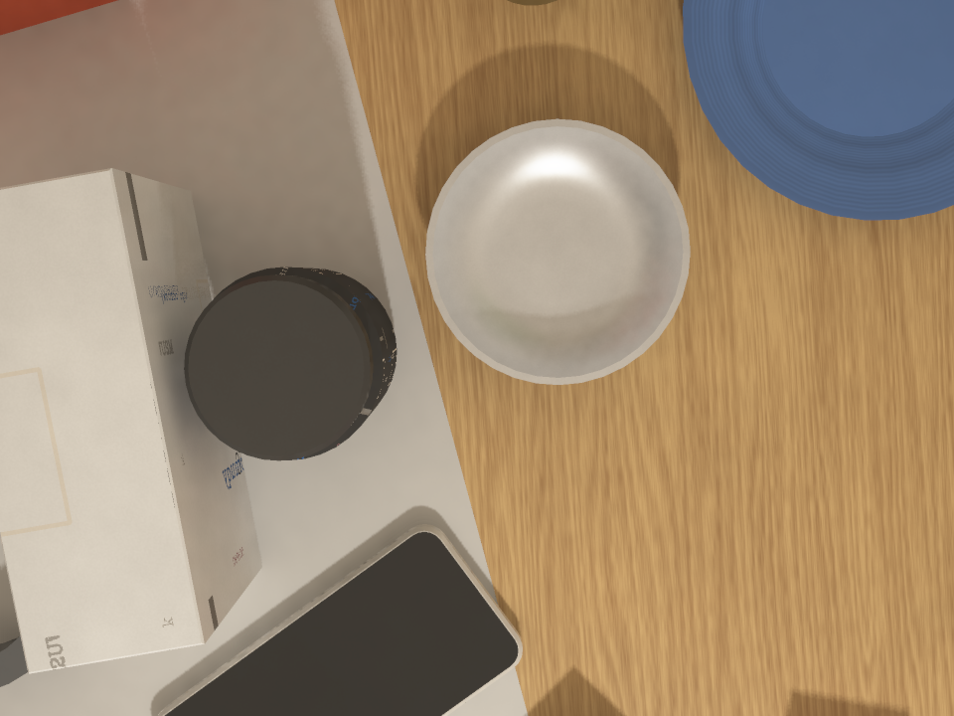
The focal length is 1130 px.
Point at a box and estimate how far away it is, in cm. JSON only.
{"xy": [110, 427], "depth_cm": 38.8}
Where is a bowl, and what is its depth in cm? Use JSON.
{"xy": [557, 252], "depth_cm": 48.5}
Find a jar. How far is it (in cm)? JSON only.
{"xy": [289, 362], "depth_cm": 39.6}
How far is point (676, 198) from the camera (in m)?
0.46
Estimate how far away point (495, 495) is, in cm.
49.6
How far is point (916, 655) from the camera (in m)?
0.50
